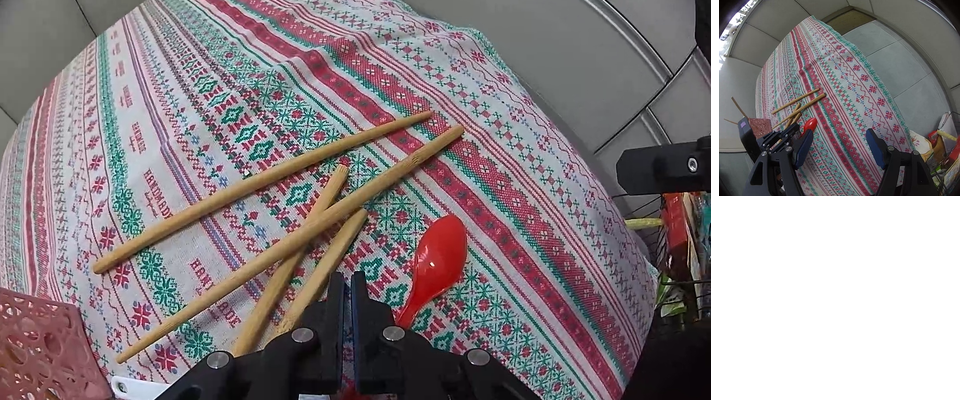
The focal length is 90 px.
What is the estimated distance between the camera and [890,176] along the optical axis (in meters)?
0.04

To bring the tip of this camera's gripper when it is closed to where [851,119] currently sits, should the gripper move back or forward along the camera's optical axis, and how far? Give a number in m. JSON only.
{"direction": "forward", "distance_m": 0.051}

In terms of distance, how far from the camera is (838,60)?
19.7 centimetres

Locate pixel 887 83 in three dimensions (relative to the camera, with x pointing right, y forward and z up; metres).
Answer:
(0.259, 0.450, 0.119)

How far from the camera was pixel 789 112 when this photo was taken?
25.2 cm

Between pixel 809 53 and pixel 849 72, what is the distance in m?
0.16

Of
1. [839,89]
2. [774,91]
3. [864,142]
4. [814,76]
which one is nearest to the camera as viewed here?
[864,142]

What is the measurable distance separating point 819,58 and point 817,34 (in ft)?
0.44

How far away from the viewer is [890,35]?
44.6 centimetres

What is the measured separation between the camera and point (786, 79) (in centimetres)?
28.2

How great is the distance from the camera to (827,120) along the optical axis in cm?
20.1

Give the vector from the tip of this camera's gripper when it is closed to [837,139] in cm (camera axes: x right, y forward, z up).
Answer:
(-0.7, 5.9, -3.4)

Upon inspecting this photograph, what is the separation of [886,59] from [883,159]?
0.56 m

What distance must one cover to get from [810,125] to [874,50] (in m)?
0.57

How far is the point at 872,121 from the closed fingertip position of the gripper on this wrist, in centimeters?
6.9

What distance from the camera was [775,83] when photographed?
1.039 feet

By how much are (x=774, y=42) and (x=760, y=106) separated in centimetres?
72.4

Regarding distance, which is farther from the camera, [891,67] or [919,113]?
[891,67]

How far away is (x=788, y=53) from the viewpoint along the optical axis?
12.39 inches

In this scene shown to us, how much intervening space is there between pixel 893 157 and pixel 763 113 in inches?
20.03

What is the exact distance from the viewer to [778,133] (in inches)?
7.57

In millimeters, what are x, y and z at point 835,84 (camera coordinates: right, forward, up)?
(-9, 199, 47)

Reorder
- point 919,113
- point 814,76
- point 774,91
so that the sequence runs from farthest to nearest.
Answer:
point 919,113 → point 774,91 → point 814,76

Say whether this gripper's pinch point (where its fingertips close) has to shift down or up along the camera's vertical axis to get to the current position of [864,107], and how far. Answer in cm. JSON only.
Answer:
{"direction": "up", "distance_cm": 3.4}

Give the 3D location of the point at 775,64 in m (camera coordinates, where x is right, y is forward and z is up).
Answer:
(-0.333, 0.356, 0.214)

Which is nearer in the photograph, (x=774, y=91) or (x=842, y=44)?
(x=842, y=44)
